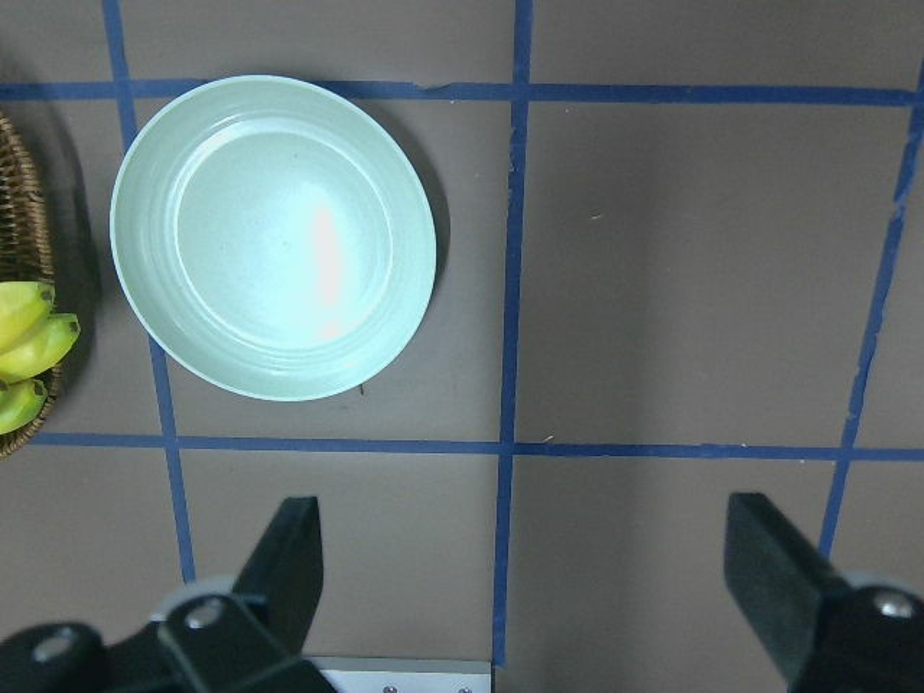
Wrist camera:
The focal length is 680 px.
The gripper-frame move from the fingertips to the plate at x=275, y=241 is 142 mm to the left, 47 mm up and 277 mm forward.
